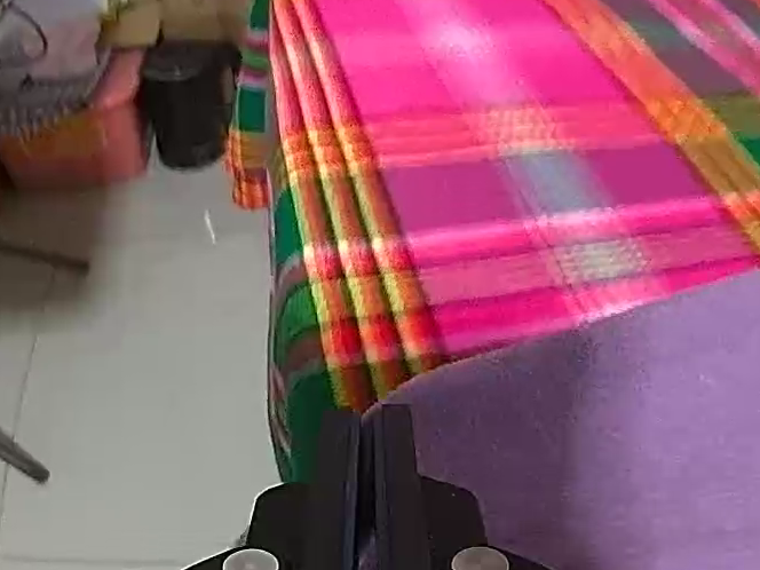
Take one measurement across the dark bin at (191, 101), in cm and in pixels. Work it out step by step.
True size ~ 24.4 cm
Opposite edges: (178, 170), (192, 42)
Size in pixels = sqrt((192 - 178)**2 + (170 - 42)**2) = 129 px
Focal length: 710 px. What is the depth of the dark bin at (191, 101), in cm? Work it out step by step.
Depth = focal length * true size / size in pixels = 710 * 24.4 / 129 = 134.3 cm
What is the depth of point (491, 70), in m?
0.285
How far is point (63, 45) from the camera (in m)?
1.148
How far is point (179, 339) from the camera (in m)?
1.045
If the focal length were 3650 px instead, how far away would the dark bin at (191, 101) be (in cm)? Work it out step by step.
Depth = focal length * true size / size in pixels = 3650 * 24.4 / 129 = 690.4 cm
